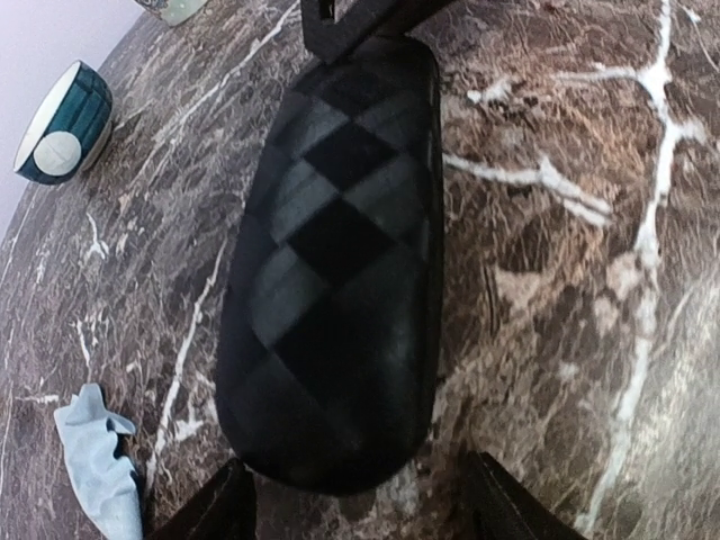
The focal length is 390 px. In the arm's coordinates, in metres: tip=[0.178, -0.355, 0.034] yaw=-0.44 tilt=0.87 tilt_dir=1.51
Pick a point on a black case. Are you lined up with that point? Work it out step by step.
Black case: pixel (329, 351)
Going straight down, the gripper lands at: (360, 475)
Error right in the picture ≈ 0.002 m
Error up in the picture ≈ 0.032 m
Picture right, in the arm's axes = (cos(yaw), sin(yaw)) = (cos(-0.44), sin(-0.44)) = (0.905, -0.426)
Picture up, in the arm's axes = (-sin(yaw), cos(yaw)) = (0.426, 0.905)
Move = error right * picture right + error up * picture up = 0.002 * (0.905, -0.426) + 0.032 * (0.426, 0.905) = (0.015, 0.028) m
Goal = tip + move = (0.178, -0.355) + (0.015, 0.028) = (0.193, -0.327) m
Length of the move = sqrt(0.015^2 + 0.028^2) = 0.032 m
Lined up (within 0.02 m)? 0.032 >= 0.02, so no
